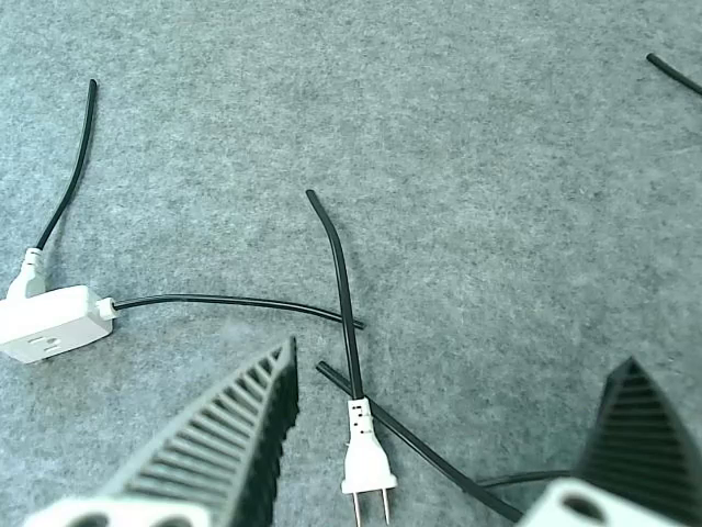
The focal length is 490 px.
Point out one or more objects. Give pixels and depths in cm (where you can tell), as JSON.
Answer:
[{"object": "loose white two-prong plug", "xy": [366, 467], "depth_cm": 21.4}, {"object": "small white outlet block", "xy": [44, 323], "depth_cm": 23.1}, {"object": "grey felt-like worktop", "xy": [495, 132], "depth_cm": 29.0}, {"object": "thin black cord", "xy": [439, 467]}]

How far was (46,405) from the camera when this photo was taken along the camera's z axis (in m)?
0.245

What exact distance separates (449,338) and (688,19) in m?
0.266

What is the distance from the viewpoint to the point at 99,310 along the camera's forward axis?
9.66 inches

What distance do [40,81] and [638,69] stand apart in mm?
381

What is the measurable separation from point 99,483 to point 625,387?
228 millimetres

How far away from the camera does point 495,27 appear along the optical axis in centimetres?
32.1

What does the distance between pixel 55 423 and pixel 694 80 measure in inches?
15.83

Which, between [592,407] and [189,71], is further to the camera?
[189,71]

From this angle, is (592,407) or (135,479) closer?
(135,479)

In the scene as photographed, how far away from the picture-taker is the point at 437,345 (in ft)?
0.802

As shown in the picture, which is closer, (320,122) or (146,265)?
(146,265)

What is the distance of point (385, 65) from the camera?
0.314 meters

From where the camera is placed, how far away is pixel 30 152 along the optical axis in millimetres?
306

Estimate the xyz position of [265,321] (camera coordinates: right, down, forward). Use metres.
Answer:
(-0.042, 0.029, 0.255)

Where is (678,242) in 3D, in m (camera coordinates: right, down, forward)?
(0.171, -0.012, 0.258)

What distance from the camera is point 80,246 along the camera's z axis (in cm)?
27.8

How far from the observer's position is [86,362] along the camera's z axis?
0.252 metres
